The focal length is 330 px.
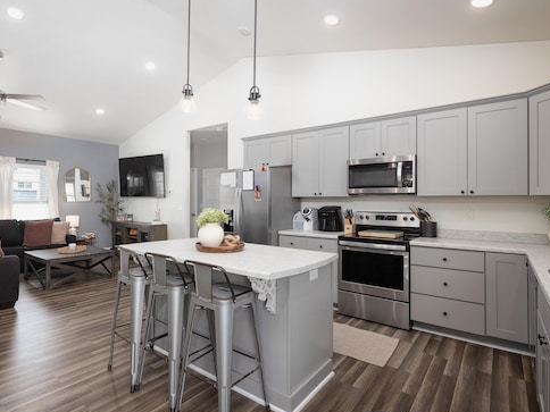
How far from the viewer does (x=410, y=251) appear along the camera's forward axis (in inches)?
130

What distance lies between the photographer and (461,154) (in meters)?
3.29

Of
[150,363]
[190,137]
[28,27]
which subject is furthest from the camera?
[190,137]

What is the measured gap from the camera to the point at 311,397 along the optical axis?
7.21 feet

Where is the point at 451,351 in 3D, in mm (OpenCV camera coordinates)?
(1529, 1266, 2948)

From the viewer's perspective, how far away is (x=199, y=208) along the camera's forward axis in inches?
291

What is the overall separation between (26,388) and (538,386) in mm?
3367

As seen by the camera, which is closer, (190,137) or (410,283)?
(410,283)

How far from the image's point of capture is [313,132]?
428 centimetres

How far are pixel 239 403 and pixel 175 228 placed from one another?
16.4 feet

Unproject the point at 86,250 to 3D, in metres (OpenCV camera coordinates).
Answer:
(-3.19, 0.75, 5.32)

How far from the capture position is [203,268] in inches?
74.6

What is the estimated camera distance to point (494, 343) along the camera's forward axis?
3.02m

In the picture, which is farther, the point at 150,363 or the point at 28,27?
the point at 28,27

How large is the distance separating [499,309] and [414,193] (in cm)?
127

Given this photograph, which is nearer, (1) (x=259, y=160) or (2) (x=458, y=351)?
(2) (x=458, y=351)

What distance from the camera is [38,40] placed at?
13.1ft

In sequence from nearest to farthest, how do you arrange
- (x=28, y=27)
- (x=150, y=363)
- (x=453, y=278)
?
(x=150, y=363) < (x=453, y=278) < (x=28, y=27)

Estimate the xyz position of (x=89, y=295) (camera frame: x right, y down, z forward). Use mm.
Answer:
(-2558, 1231, 4324)

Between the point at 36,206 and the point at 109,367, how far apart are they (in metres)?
5.71

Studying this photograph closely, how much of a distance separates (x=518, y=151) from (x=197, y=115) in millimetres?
4994

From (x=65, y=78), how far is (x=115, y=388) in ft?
15.6

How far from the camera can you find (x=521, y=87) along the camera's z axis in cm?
332
